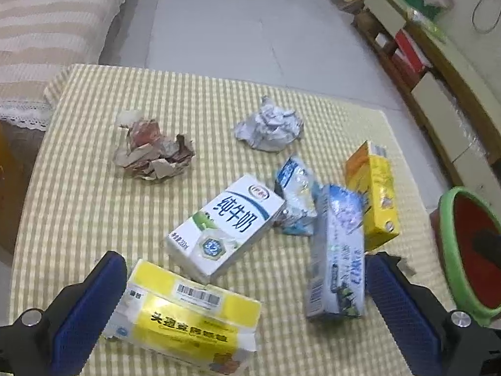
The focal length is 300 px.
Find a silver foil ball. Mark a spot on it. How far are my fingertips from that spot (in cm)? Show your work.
Where the fingertips would meet: at (246, 251), depth ≈ 13.1 cm
Silver foil ball: at (271, 127), depth ≈ 36.0 cm
Forward = object depth - fingertip depth = 36.0 - 13.1 = 22.9 cm
Right of the fingertips ≈ 3.0 cm
Down from the fingertips ≈ -8.9 cm
Total distance = sqrt(forward^2 + right^2 + down^2) = sqrt(22.9^2 + 3.0^2 + (-8.9)^2) = 24.8 cm
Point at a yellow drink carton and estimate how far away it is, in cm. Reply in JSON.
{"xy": [376, 198], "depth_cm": 32.1}
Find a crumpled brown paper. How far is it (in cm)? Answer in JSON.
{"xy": [154, 152], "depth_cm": 29.2}
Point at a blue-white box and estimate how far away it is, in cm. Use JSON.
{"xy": [335, 254], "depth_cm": 28.5}
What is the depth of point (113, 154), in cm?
31.4
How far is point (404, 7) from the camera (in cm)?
147.3
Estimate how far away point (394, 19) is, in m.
1.52
